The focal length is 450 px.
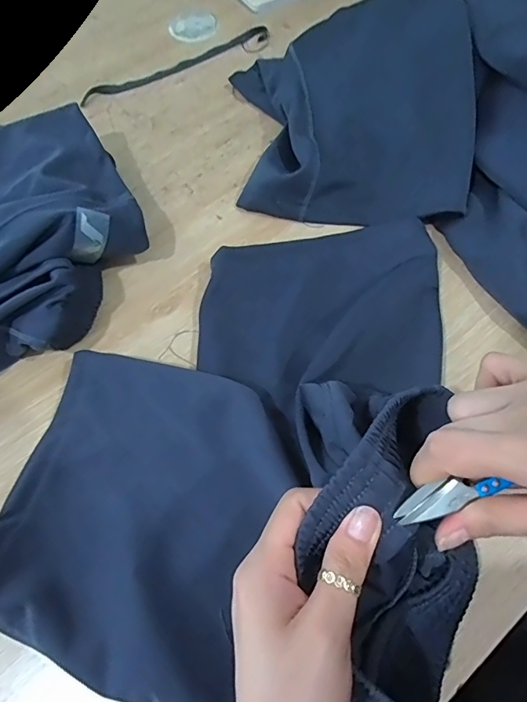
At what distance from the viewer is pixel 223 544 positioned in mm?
310

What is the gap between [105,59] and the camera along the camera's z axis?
576 mm

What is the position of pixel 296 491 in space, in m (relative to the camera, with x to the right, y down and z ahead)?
(0.016, 0.069, 0.220)

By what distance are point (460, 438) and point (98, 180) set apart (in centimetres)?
38.5

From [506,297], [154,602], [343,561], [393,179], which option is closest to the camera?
[343,561]

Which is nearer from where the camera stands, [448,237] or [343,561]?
[343,561]

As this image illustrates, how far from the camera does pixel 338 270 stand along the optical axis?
0.41 metres

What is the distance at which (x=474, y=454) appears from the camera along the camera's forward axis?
0.19 metres

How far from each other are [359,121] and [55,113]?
300mm

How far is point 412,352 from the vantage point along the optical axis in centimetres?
36.5

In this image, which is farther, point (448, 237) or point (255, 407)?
point (448, 237)

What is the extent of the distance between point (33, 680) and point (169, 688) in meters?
0.10

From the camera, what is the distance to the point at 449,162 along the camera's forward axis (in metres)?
0.43

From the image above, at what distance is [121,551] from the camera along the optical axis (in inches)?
12.48

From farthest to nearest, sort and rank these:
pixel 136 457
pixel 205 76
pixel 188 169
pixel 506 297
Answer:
pixel 205 76 > pixel 188 169 > pixel 506 297 > pixel 136 457

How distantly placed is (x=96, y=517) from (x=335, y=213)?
34.4 cm

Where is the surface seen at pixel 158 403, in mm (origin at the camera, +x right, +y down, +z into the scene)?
(-83, 41, 356)

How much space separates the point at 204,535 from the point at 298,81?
45.2 cm

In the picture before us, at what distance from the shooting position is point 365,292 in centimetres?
39.8

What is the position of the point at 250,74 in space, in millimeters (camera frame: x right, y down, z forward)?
(-15, -329, 533)

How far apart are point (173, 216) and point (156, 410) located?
213 mm

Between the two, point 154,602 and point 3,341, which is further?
point 3,341

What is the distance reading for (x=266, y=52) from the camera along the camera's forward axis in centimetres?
57.0
